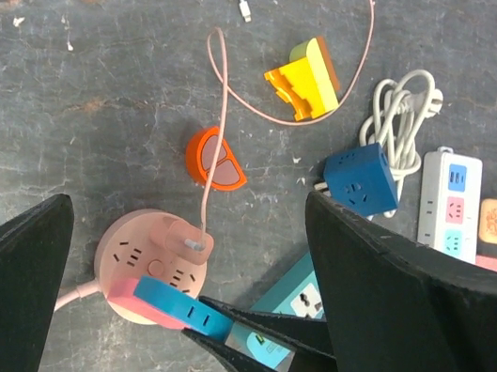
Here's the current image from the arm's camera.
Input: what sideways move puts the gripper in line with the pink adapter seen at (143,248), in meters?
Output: 0.041m to the left
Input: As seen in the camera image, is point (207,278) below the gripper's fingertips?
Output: yes
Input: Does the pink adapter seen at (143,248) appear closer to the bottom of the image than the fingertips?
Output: yes
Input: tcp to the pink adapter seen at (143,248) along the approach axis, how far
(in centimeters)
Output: approximately 8.1cm
